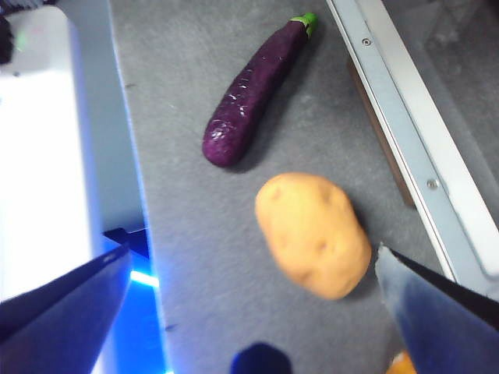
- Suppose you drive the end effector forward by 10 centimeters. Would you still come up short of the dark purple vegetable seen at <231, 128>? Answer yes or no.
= yes
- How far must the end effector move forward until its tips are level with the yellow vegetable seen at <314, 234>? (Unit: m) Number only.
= 0.079
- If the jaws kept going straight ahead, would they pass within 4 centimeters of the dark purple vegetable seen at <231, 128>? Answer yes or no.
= yes
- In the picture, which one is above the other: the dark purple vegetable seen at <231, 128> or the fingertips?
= the dark purple vegetable seen at <231, 128>
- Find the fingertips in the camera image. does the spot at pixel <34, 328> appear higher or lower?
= lower
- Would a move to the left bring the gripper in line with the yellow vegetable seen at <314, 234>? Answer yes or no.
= no
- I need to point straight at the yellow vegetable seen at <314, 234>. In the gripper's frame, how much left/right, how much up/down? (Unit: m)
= right by 0.037, down by 0.036
